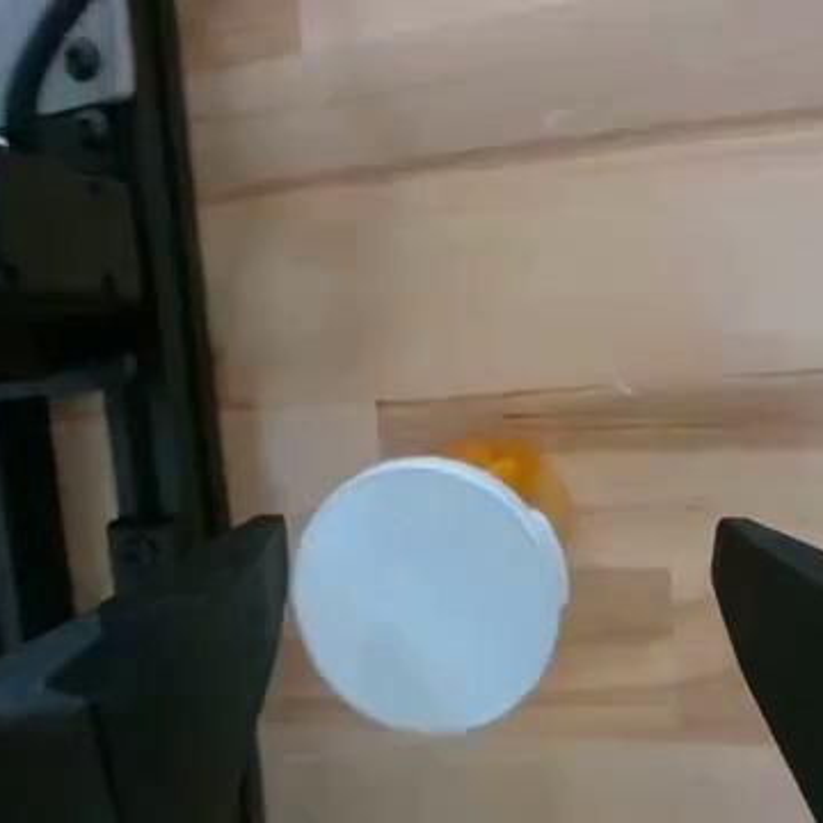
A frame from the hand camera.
Exercise: find the lateral displacement from the fingertips to the white cap. (in centimeters) Tell me briefly. -> For the white cap: 1 cm left.
Measured only along the gripper's pointing direction, how far away from the fingertips is the white cap (centimeters)? Tell me briefly. -> About 1 cm.
